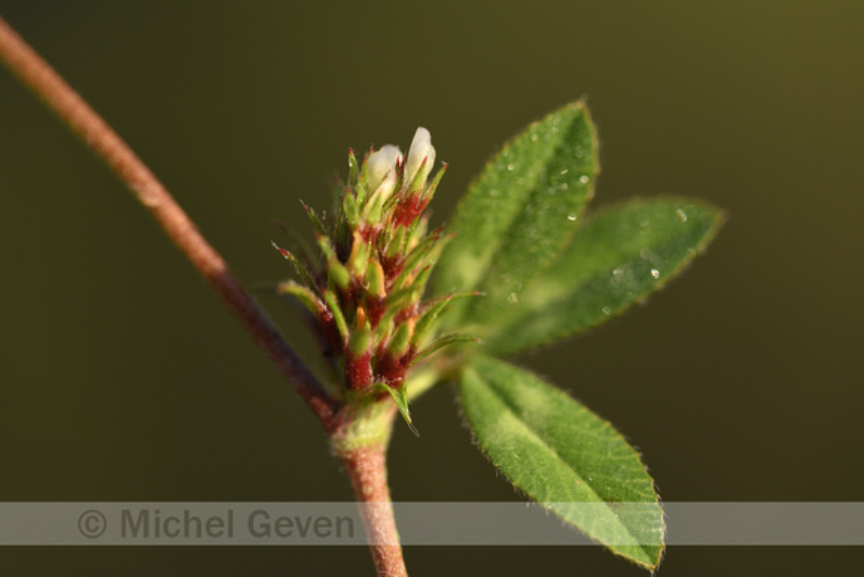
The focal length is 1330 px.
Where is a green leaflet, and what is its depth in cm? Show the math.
Position in the image: (607, 269)
Endpoints: (484, 349), (711, 206)
Size in the image = sqrt((711 - 484)**2 + (349 - 206)**2) = 268 px
True size ~ 1.2 cm
Distance from the camera = focal length * true size / size in the image = 1330 * 1.2 / 268 = 6.0 cm
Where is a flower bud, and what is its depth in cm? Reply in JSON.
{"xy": [419, 157], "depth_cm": 5.1}
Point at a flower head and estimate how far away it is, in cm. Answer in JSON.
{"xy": [377, 272], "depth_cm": 4.9}
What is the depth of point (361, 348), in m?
0.05
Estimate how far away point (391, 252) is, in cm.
5.0
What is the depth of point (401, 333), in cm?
5.0
